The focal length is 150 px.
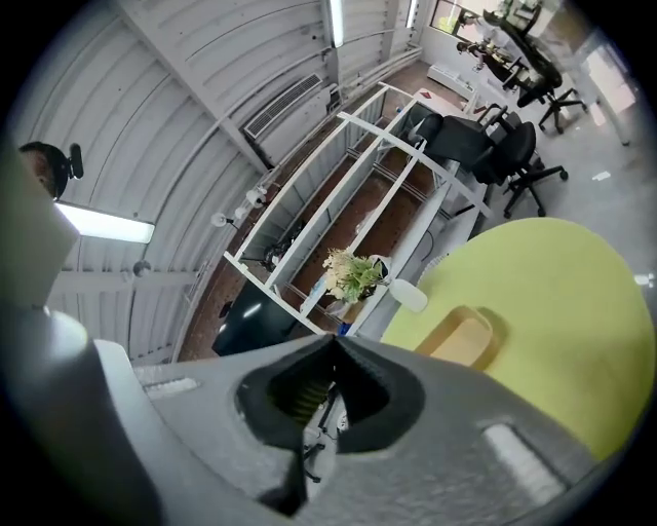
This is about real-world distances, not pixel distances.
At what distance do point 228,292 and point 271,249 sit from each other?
56.03 inches

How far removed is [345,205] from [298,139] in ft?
4.39

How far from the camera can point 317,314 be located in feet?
6.97

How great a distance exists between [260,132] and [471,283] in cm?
230.8

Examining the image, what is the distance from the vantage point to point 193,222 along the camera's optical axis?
5.917 feet

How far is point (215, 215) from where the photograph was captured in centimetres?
145.2

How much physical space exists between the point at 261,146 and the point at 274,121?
370 mm

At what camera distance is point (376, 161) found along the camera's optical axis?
205.2 centimetres

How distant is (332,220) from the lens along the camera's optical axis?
6.748 feet

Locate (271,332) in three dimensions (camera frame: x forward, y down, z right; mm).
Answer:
(1656, 846, -685)

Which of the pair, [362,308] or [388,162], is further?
[388,162]

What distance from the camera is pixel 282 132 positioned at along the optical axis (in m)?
1.74

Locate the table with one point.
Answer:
(559,298)

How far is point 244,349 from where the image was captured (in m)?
1.67

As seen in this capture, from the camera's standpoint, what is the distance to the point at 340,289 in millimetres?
469

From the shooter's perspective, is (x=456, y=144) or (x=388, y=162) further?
(x=388, y=162)

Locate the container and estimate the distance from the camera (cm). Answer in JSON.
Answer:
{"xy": [459, 334], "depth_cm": 25.5}

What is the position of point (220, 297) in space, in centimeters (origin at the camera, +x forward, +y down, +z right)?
(228.3, 64.3, -185.8)
